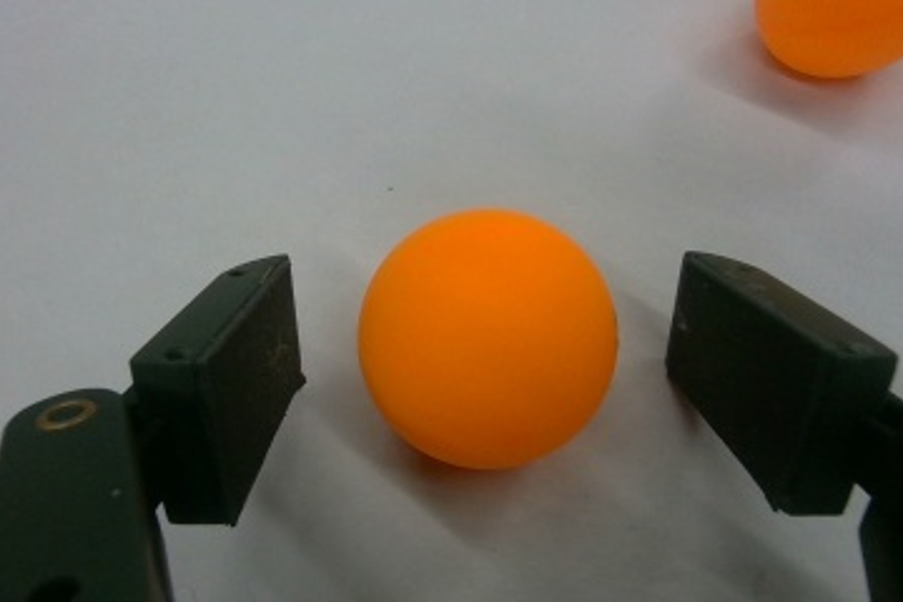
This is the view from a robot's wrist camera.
Input: How wide is the orange ball at pixel (487,317) from the gripper's point of view?
a) 4 cm
b) 2 cm
c) 1 cm
Output: a
Input: Can you tell how far the orange ball at pixel (487,317) is from the camera?
a) 7 cm
b) 15 cm
Output: a
